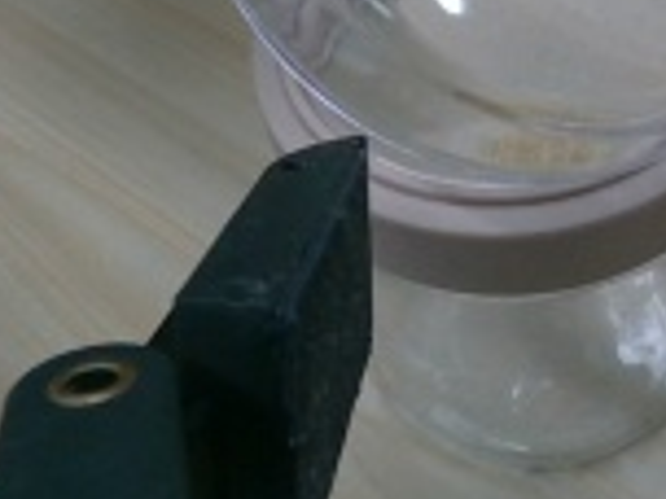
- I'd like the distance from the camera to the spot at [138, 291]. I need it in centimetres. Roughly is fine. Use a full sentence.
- The spot at [138, 291] sits 25 cm from the camera.
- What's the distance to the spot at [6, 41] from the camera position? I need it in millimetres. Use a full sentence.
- The camera sees the spot at [6, 41] at a depth of 305 mm.
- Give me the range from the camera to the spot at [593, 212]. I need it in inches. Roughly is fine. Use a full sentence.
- From the lens, the spot at [593, 212] is about 5 in away.
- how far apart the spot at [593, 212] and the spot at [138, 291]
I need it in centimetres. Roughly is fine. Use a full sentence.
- The spot at [593, 212] and the spot at [138, 291] sit about 15 cm from each other.
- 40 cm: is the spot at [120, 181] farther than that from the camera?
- Nope
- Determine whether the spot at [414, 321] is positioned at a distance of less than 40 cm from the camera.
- Yep
